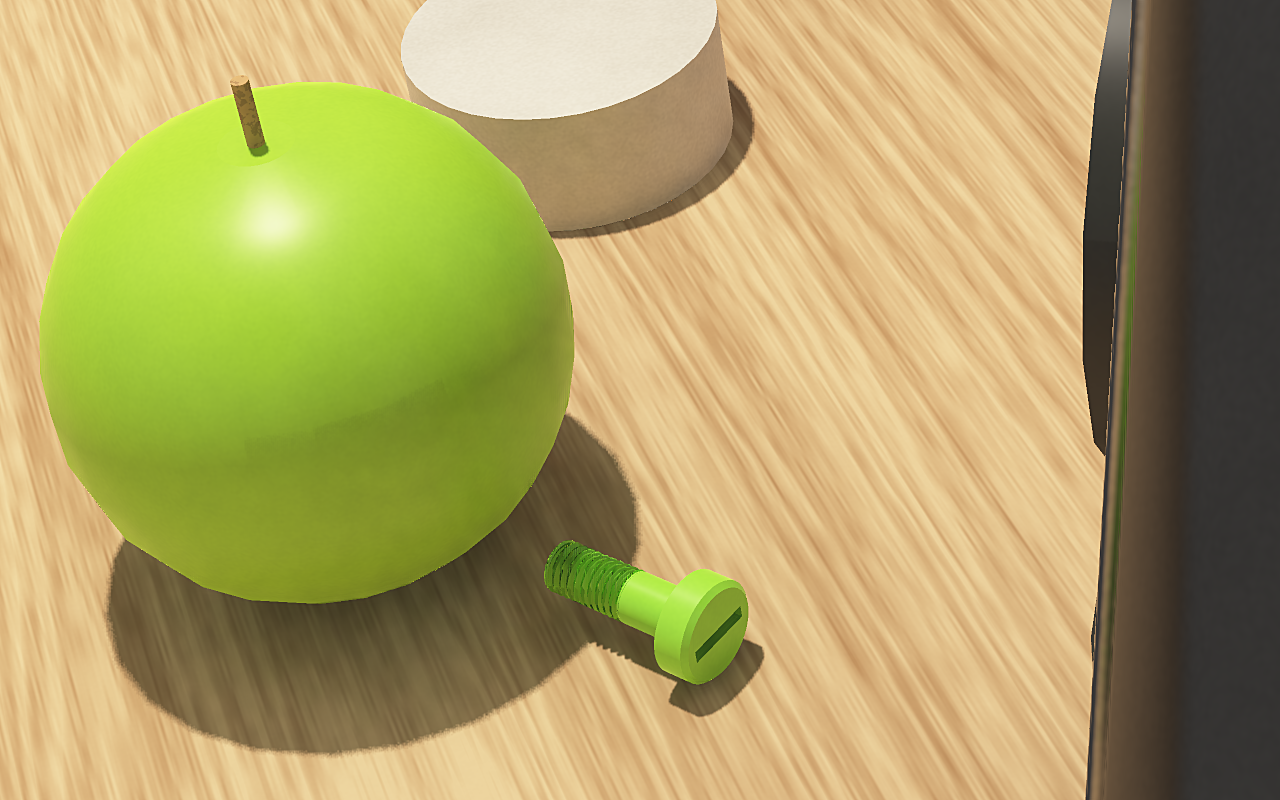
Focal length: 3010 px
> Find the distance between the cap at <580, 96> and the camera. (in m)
Roughly 0.488 m.
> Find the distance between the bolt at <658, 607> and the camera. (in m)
Roughly 0.411 m.
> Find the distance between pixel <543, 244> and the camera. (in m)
Roughly 0.418 m.
